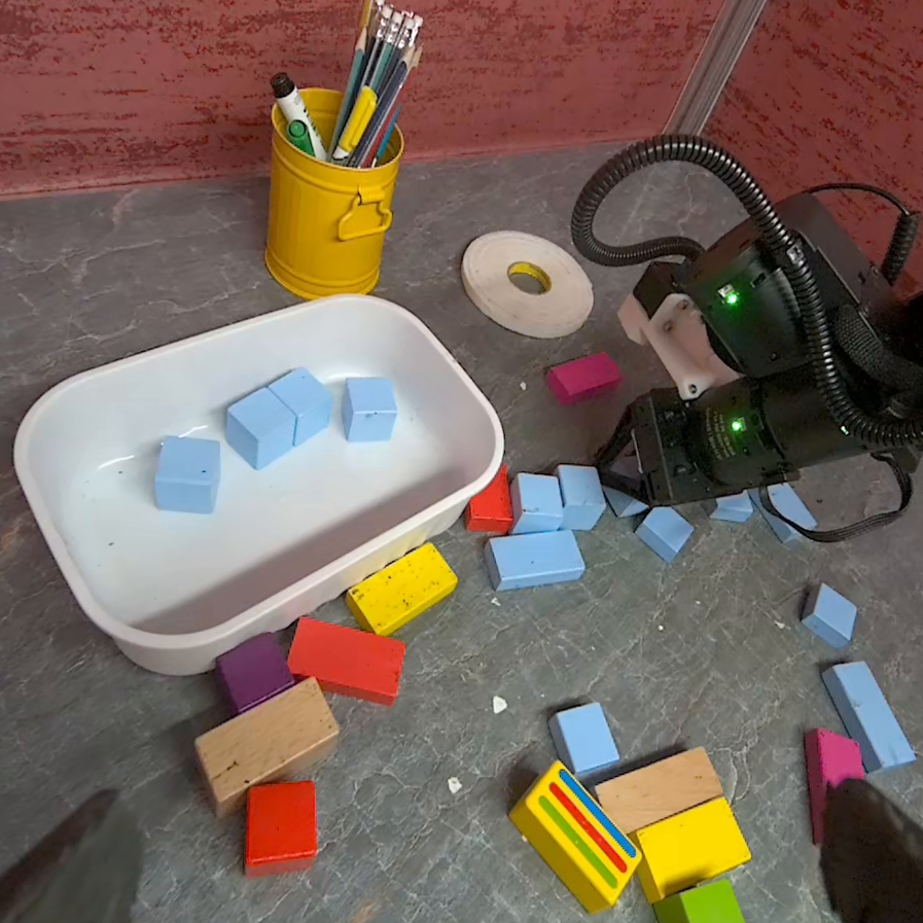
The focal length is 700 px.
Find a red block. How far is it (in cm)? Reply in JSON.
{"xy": [355, 664], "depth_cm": 37.1}
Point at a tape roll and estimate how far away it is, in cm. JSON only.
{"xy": [505, 256], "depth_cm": 63.3}
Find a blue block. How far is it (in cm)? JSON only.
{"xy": [849, 680], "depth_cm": 45.2}
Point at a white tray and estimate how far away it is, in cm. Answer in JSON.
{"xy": [183, 581], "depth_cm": 38.4}
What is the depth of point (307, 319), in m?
0.450
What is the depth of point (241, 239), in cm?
56.4
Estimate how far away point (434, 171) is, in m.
0.703
